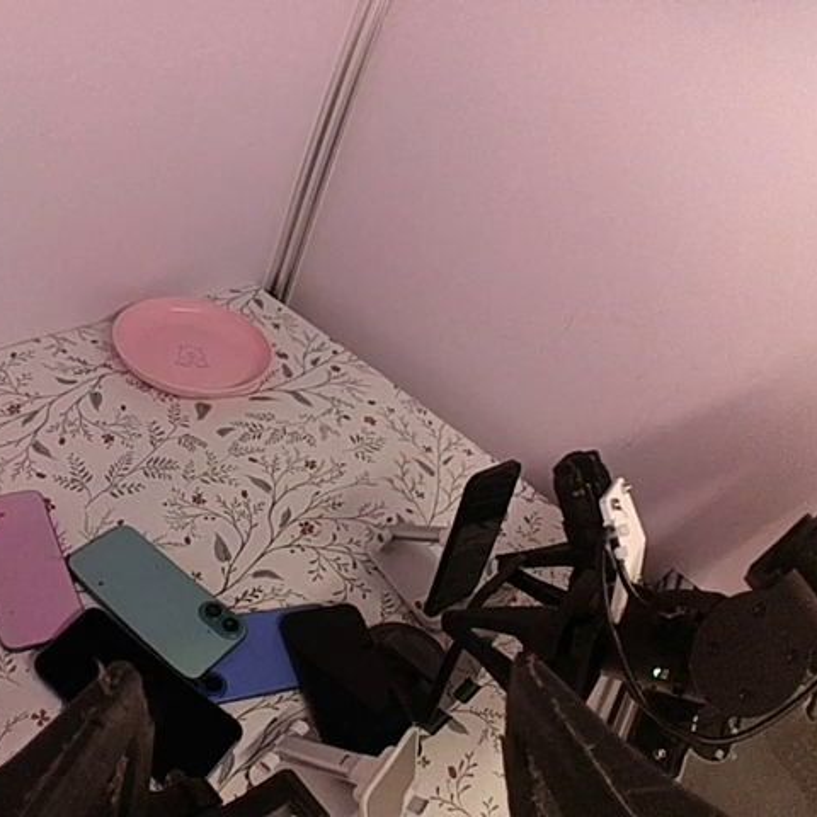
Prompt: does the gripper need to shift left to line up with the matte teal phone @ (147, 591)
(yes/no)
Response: yes

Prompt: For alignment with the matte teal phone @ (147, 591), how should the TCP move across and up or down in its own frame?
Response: left by 14.0 centimeters, down by 22.9 centimeters

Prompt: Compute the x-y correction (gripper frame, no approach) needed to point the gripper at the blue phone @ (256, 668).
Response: left by 5.3 centimeters, down by 27.0 centimeters

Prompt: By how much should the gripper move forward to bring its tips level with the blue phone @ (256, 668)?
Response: ~21.8 centimeters

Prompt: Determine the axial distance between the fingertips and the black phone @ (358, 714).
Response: ~19.0 centimeters

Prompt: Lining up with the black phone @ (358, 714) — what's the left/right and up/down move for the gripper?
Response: right by 2.4 centimeters, down by 29.2 centimeters

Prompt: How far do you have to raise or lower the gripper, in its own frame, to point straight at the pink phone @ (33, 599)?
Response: down by 21.3 centimeters

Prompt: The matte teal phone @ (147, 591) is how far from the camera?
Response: ~42.2 centimeters

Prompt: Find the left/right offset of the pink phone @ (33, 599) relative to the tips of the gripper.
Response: left by 22.1 centimeters

